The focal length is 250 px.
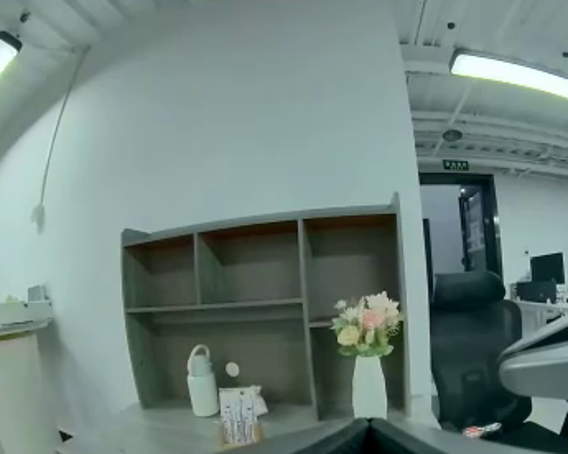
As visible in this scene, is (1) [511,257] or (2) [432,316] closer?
(2) [432,316]

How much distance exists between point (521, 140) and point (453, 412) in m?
3.550

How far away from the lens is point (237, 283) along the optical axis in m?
0.802

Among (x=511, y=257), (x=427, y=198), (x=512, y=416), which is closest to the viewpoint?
(x=512, y=416)

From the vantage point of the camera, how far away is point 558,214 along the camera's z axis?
2360 mm

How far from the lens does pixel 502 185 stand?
2.767 m

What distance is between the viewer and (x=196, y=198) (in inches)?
36.64

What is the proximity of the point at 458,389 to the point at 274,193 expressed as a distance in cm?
99.5

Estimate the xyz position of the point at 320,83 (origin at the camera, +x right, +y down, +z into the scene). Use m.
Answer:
(0.104, -0.528, 0.891)

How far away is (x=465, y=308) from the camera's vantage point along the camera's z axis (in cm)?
80.3

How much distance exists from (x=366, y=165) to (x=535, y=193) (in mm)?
3864

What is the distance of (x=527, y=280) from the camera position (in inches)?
90.58

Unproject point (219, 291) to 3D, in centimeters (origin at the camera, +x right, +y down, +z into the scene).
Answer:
(-20.6, 19.5, 78.4)

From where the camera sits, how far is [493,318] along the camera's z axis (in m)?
0.742

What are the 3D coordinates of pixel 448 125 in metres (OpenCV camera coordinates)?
(1.592, -1.153, 2.210)

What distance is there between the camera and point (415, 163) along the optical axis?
0.725m

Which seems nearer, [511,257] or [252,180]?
[252,180]

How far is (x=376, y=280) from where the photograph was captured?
0.670 metres

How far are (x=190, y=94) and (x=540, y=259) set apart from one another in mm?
3545

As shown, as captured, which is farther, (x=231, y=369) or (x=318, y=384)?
(x=231, y=369)

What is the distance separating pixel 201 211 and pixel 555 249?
437.8cm

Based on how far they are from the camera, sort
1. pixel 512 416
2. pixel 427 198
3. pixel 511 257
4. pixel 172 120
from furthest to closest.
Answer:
pixel 427 198
pixel 511 257
pixel 172 120
pixel 512 416

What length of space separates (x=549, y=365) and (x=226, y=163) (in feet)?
3.166
